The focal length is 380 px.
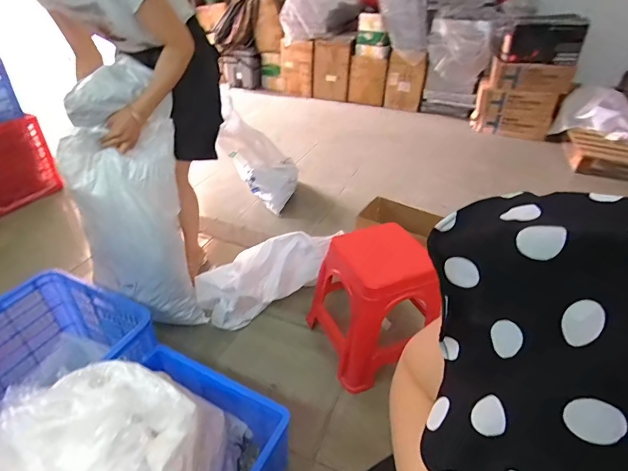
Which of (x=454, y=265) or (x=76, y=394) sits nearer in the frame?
(x=454, y=265)

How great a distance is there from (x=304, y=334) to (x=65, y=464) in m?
0.844

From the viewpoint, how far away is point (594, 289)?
0.155 m

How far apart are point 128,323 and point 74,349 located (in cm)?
24.8

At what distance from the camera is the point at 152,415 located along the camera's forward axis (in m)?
0.674

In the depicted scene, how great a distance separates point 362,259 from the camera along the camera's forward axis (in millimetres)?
1115

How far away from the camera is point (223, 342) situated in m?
1.280

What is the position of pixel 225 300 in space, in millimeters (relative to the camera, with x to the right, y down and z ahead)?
(-298, 219, 1268)

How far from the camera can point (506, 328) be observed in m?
0.197

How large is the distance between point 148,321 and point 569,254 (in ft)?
3.283

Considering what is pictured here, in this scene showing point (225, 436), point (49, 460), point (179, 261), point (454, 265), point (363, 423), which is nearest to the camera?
point (454, 265)

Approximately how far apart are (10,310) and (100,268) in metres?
0.260

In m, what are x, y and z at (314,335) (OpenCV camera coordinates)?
(0.003, 0.359, 1.356)

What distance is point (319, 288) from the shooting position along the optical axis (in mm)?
1221

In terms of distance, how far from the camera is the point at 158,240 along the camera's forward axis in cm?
113.0

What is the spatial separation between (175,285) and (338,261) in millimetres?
534

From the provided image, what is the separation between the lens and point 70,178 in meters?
1.005

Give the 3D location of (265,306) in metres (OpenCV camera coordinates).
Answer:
(-0.172, 0.252, 1.337)

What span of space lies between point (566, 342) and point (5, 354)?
4.353 feet

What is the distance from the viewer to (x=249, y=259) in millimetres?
1289

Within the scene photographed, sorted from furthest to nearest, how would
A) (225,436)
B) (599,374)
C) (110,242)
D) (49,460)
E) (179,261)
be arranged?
(179,261) > (110,242) > (225,436) > (49,460) > (599,374)

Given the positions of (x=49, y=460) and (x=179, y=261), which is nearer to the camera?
(x=49, y=460)
